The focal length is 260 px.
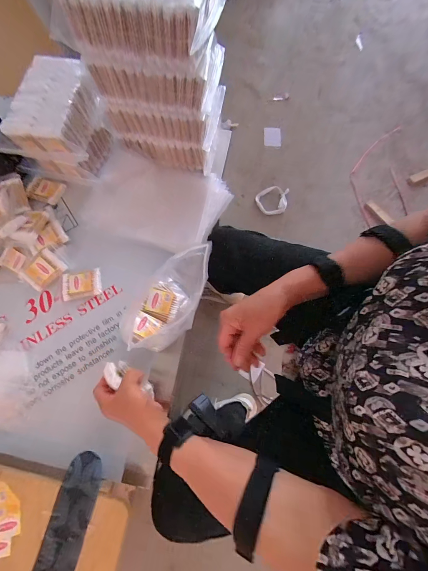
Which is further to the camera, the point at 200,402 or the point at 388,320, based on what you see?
the point at 200,402

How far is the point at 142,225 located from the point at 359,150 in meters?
1.13

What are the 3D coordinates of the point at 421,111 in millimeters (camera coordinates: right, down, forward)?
(946, -794, 1180)

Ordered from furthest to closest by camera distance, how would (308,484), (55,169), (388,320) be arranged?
(55,169), (308,484), (388,320)

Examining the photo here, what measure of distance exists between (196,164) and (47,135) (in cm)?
29.7

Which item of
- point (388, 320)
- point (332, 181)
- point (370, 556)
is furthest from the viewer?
point (332, 181)

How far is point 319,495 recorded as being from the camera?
0.25 metres

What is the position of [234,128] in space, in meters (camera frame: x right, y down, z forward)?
(0.102, -0.776, 1.280)

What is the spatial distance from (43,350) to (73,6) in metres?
0.56

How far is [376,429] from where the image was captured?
7.52 inches

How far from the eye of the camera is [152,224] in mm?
572

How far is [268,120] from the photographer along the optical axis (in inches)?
52.27

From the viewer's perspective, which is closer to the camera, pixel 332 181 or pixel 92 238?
pixel 92 238

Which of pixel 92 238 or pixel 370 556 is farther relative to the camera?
pixel 92 238

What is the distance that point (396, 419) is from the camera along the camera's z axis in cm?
18.3

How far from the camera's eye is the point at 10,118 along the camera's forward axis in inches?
18.54

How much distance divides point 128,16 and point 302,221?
886mm

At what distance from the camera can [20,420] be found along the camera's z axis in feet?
1.51

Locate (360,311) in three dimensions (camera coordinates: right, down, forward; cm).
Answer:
(15.6, 2.7, 27.5)

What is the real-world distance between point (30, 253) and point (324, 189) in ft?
3.62

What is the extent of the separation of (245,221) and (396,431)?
98.8cm

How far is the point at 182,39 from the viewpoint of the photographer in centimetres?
37.0

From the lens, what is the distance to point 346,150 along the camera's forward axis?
117.4cm
